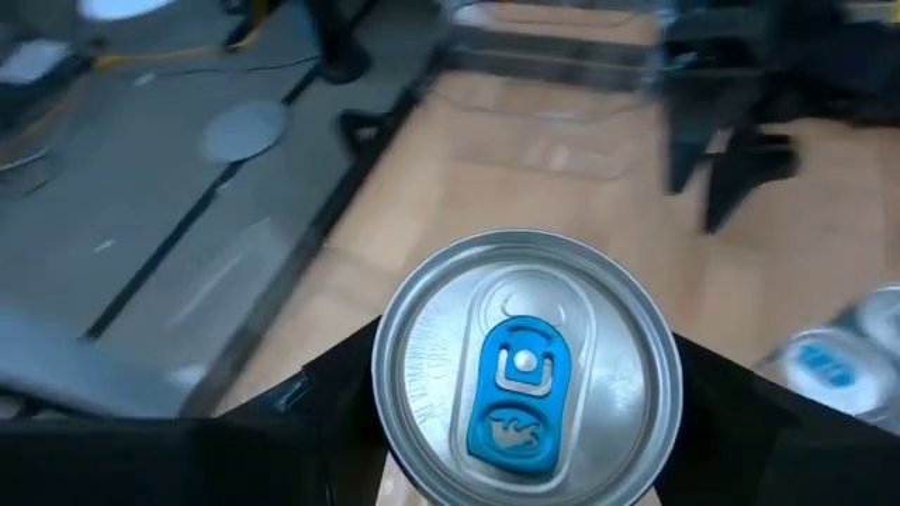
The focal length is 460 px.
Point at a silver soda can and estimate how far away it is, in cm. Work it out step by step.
Location: (526, 366)
Endpoints: (373, 367), (679, 367)
Size in pixels = 679 - 373 = 306 px
Real size: about 5.3 cm
Depth = focal length * real size / size in pixels = 460 * 5.3 / 306 = 8.0 cm
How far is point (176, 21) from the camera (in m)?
2.69
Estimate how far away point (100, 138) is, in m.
2.14
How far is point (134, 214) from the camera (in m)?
1.81
